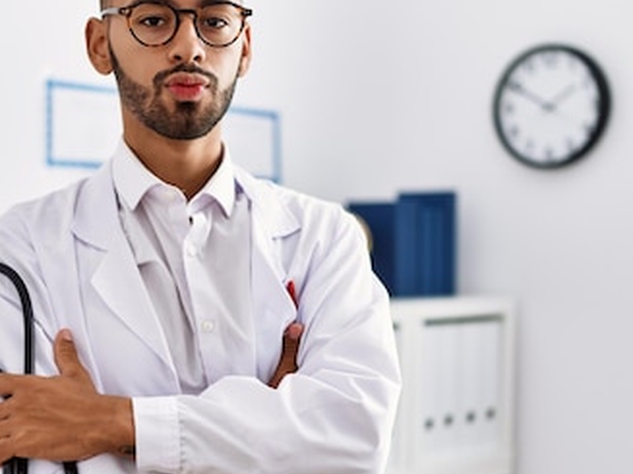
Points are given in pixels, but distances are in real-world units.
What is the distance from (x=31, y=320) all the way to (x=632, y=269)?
2076mm

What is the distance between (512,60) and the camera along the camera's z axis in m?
3.29

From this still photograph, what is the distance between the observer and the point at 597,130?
122 inches

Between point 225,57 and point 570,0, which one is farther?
point 570,0

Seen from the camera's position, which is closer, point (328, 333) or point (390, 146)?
point (328, 333)

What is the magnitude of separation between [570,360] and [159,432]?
206 cm

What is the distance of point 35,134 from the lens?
106 inches

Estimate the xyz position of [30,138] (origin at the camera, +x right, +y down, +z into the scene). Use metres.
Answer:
(-0.66, -0.23, 2.67)

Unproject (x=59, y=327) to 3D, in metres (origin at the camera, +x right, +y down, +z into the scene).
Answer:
(-0.32, 0.11, 1.45)

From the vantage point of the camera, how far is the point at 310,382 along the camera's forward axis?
1.41 metres

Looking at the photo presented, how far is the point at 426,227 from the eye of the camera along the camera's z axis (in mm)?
3250

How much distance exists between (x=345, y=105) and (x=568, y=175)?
0.72m

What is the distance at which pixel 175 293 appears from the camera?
1.49 meters

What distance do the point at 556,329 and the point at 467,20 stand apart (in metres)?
0.91

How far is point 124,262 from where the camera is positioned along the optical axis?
1.47 m

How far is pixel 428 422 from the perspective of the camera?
3.02 metres

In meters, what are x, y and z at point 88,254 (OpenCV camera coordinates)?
(-0.29, 0.02, 1.48)

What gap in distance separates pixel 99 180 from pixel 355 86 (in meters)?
2.08

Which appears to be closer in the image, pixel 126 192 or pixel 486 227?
pixel 126 192

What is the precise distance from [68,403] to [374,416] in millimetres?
373

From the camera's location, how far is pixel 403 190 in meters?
3.47
